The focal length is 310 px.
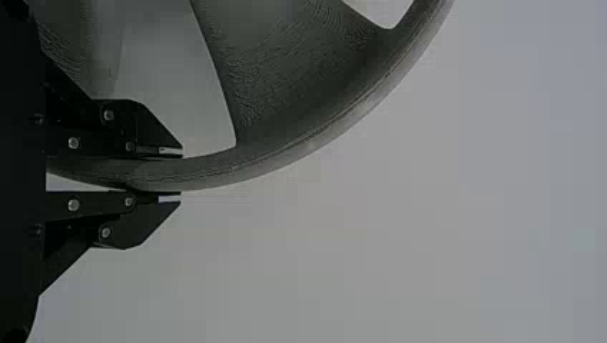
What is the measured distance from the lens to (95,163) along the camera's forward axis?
115 millimetres

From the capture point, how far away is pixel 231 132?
229mm

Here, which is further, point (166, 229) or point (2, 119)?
point (166, 229)

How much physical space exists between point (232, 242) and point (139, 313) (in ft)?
0.318

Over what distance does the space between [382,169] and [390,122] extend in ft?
0.115

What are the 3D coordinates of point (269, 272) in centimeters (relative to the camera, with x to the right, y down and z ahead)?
(-2.7, 7.6, 23.8)

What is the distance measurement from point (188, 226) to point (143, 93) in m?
0.105

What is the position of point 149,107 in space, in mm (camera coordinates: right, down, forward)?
(-116, -50, 229)

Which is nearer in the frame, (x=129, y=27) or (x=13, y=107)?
(x=13, y=107)

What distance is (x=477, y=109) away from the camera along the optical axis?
0.223 metres

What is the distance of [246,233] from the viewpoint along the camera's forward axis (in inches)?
9.29

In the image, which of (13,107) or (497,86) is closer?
(13,107)

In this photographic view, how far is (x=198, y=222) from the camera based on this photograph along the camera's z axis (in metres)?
0.236

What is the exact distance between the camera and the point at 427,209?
0.756 ft

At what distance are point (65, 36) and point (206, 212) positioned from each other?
13.6 centimetres

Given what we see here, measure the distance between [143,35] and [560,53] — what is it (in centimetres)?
30.0

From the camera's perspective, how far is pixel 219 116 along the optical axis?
229mm

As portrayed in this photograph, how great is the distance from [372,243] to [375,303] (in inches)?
1.88

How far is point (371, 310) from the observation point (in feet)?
0.782

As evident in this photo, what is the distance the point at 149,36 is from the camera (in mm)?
224

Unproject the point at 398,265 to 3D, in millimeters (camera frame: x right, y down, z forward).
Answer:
(71, 69, 235)
